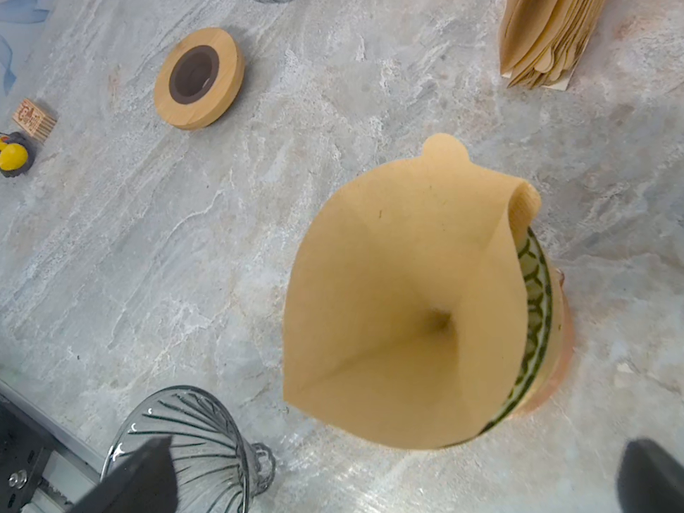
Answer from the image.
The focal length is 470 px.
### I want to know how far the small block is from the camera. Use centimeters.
56.1 cm

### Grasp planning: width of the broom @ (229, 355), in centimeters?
There isn't a broom in this view.

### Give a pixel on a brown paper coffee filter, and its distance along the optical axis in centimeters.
(401, 306), 21.3 cm

